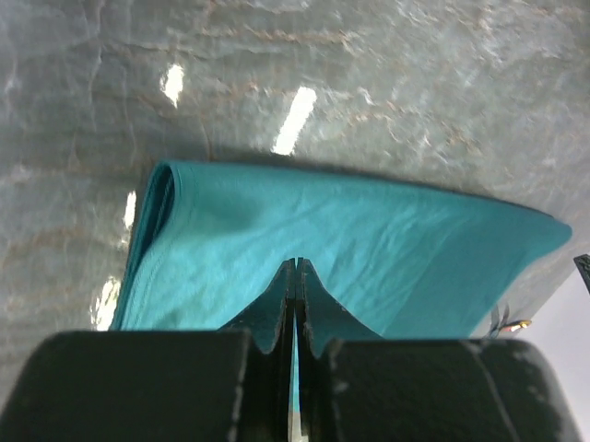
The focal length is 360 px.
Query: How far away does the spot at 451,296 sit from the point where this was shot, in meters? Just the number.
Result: 0.386
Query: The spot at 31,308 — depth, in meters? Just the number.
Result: 0.139
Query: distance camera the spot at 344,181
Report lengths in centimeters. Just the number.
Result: 18.6
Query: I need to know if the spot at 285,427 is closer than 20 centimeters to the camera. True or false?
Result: true
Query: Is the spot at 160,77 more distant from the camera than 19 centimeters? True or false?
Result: false
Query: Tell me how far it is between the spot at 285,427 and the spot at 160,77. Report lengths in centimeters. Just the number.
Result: 10.7
